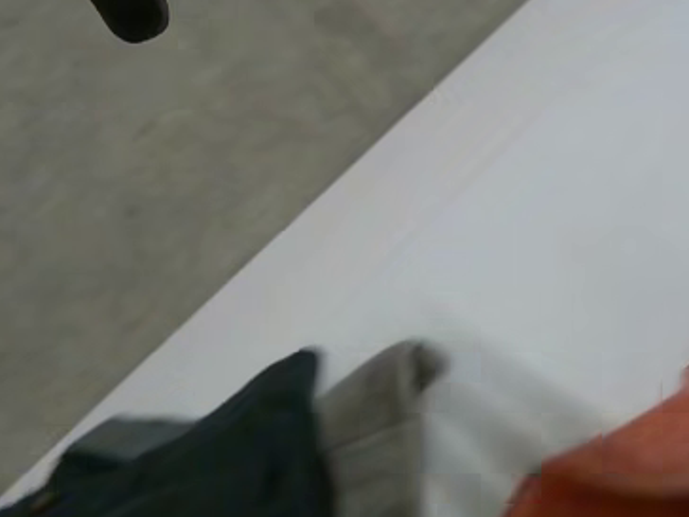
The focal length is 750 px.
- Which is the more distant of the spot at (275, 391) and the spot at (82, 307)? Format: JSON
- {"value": "spot at (82, 307)"}
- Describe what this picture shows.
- A blurry close view shows dark, grey and orange-red items that look like cloth along the bottom of a white surface, with a grey floor beyond its edge and a dark tip at the top left.
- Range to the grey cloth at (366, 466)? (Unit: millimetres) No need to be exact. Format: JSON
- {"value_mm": 363}
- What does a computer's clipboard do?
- It temporarily holds data that has been copied or cut so that it can be pasted elsewhere.
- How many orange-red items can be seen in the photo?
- There is one orange-red item.
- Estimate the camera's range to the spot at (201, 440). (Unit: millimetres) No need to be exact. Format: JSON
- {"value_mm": 436}
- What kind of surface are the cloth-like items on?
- They are on a plain, smooth white surface that looks like a tabletop.
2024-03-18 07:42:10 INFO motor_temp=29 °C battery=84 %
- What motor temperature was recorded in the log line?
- The recorded motor temperature was 29 °C.
